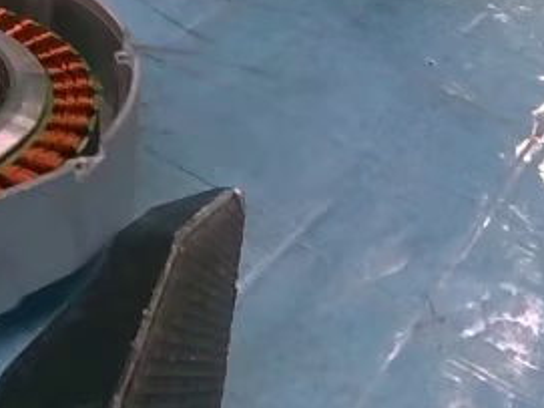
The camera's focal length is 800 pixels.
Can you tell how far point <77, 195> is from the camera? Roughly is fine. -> 5 in
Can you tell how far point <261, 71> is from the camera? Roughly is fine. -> 8 in
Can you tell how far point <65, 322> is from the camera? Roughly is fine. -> 3 in
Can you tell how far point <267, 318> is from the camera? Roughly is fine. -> 6 in
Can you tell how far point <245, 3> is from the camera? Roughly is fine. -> 9 in
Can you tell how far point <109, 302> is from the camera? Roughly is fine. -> 3 in
